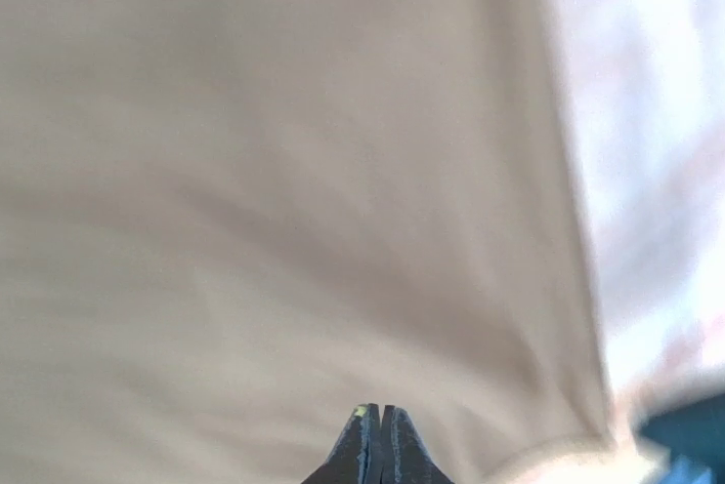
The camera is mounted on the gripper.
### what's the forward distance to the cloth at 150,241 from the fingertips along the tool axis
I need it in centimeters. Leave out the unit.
5.6

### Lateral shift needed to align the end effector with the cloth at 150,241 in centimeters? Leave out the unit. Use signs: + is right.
-6.4

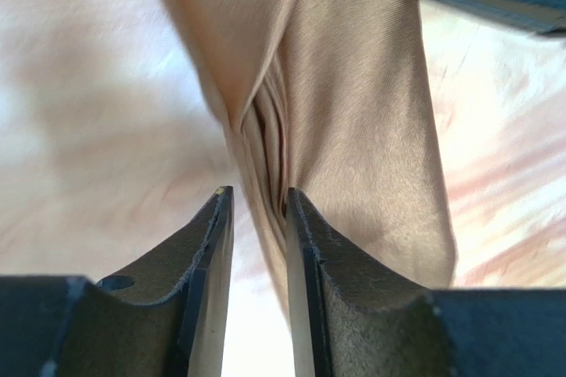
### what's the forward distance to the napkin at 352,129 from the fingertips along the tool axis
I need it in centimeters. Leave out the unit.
3.7

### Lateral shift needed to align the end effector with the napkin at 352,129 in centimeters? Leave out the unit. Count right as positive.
3.6

